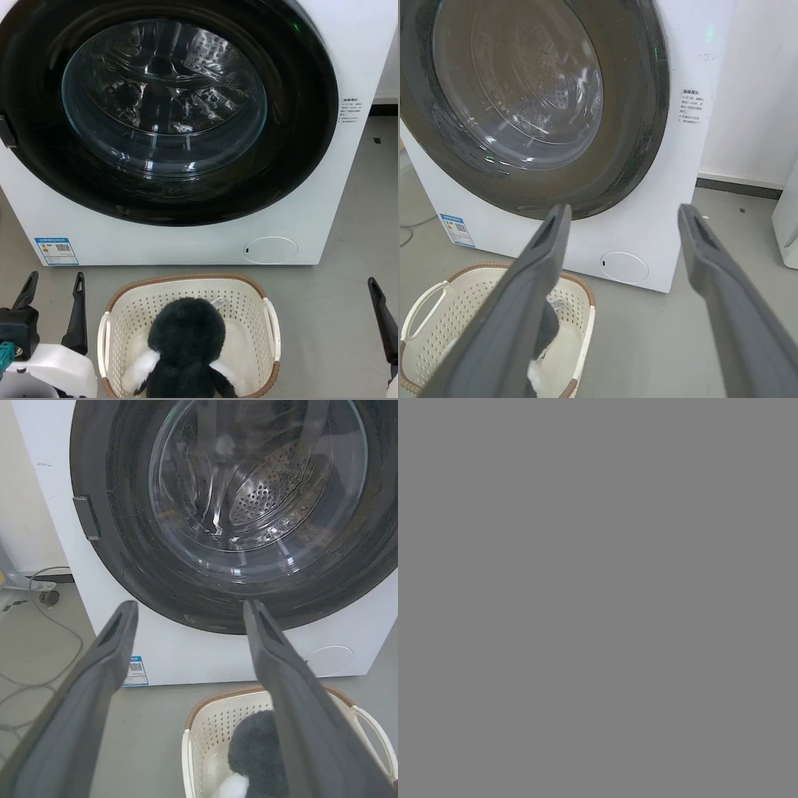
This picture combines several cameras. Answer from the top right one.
### what is distance of the door seen at column 631, row 111 to the camera
A) 36.5 centimeters
B) 18.0 centimeters
A

### the surface at column 775, row 177 vs the surface at column 652, row 130, which is further away
A) the surface at column 652, row 130
B) the surface at column 775, row 177
B

### Which is at a greater distance from the camera, the surface at column 576, row 312 or the surface at column 752, row 136?
A) the surface at column 752, row 136
B) the surface at column 576, row 312
A

### Kindly provide the distance between the surface at column 692, row 155 and the door seen at column 631, row 111.
A) 8.1 centimeters
B) 11.9 centimeters
B

### Depth to the surface at column 700, row 363, please.
A) 32.3 centimeters
B) 53.3 centimeters
B

### Determine the additional camera distance of the surface at column 692, row 155 over the surface at column 540, row 251.
A) 31.9 centimeters
B) 17.3 centimeters
A

